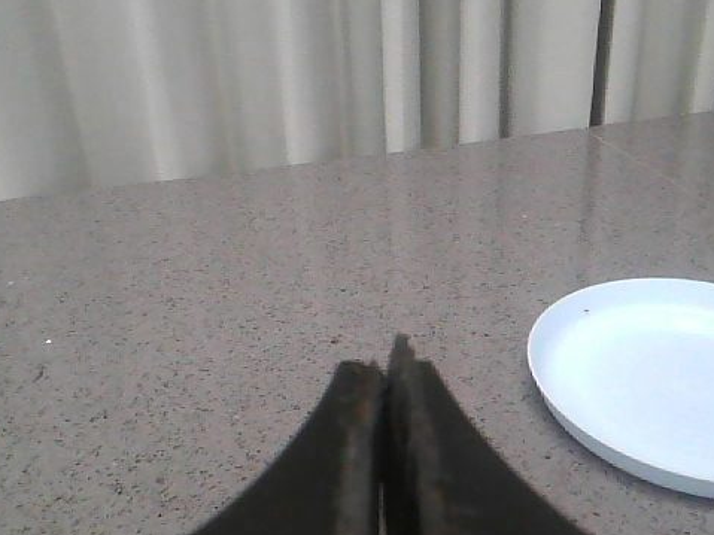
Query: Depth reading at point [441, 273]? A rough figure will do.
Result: Maybe 54 centimetres.
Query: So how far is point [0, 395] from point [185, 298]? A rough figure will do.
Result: Around 13 centimetres.
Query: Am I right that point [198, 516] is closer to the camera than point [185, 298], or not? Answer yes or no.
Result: yes
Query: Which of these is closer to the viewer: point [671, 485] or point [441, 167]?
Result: Pretty sure it's point [671, 485].
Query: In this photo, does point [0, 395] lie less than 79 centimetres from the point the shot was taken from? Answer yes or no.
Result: yes
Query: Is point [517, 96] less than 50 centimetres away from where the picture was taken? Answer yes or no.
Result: no
